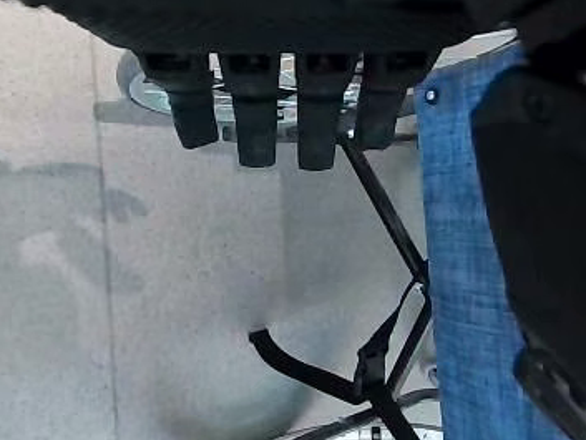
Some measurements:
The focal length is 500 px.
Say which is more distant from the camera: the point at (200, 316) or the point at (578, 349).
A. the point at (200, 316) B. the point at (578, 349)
A.
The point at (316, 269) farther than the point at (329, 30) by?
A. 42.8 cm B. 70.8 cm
B.
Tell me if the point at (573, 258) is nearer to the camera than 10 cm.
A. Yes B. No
A.
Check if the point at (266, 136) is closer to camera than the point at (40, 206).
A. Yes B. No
A.
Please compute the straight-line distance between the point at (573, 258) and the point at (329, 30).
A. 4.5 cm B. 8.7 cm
A.
